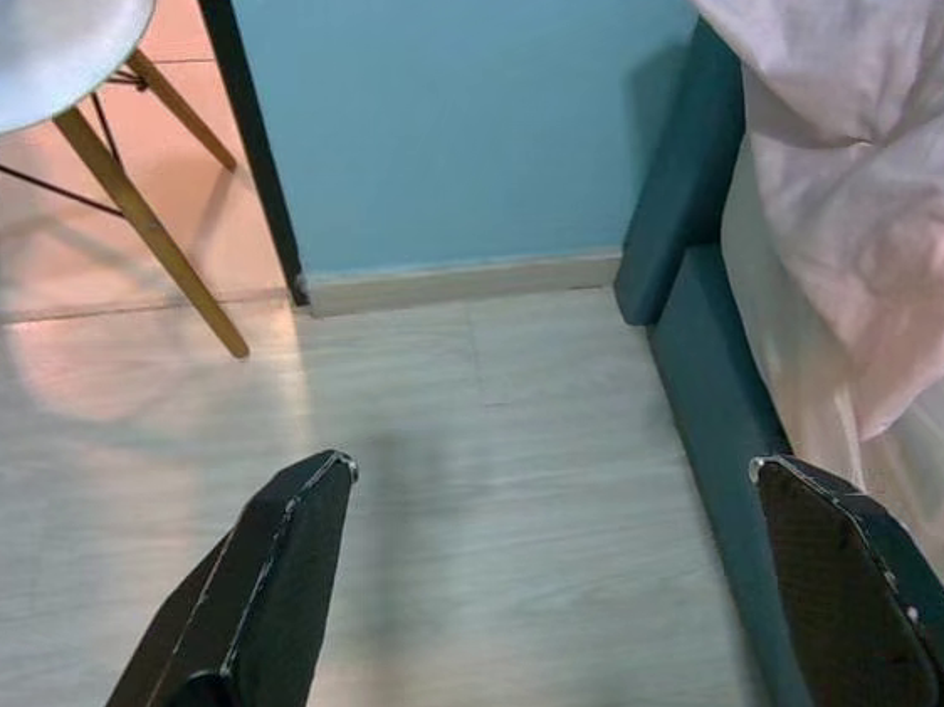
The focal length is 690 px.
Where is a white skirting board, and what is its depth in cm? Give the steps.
Pixel: (387, 291)
Edge pixels: (312, 297), (614, 269)
Size in pixels = sqrt((614 - 312)^2 + (297 - 269)^2) = 303 px
Physical size: about 40.7 cm
Depth = focal length * physical size / size in pixels = 690 * 40.7 / 303 = 92.7 cm
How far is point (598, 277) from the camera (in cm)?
95.7
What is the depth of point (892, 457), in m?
0.45
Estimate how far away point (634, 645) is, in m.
0.77
